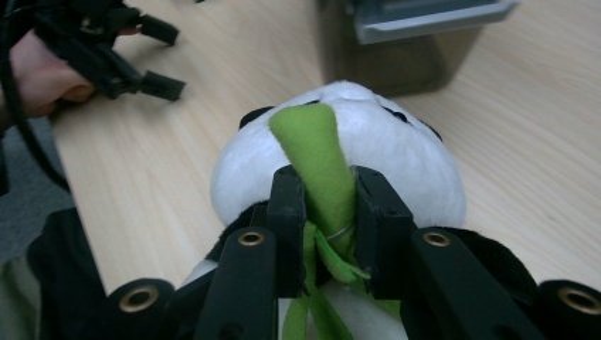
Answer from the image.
[request] which one closer to camera, the surface at (x=370, y=228) or the surface at (x=383, y=148)?
[reply] The surface at (x=370, y=228)
[request] Quick one: depth of the surface at (x=209, y=170)?
[reply] Approx. 28.0 cm
[request] Estimate the distance from the camera to the surface at (x=218, y=121).
[reply] Approx. 30.9 cm
